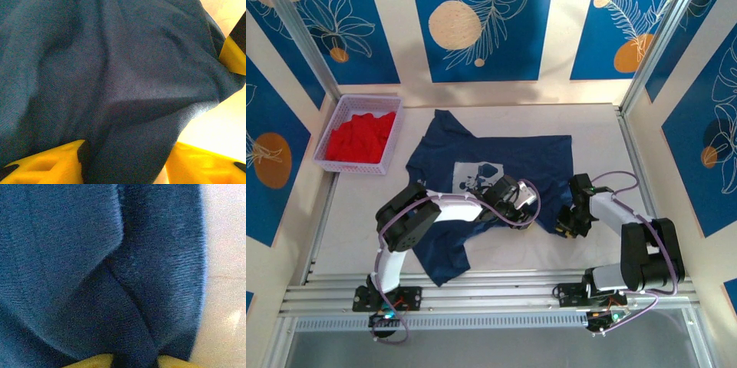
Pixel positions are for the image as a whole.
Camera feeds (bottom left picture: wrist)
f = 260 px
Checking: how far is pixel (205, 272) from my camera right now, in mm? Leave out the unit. 70
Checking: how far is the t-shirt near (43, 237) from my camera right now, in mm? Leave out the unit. 75
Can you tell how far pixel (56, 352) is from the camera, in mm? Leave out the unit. 101
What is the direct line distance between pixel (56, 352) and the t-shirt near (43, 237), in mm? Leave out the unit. 50
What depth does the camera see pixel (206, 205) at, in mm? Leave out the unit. 61
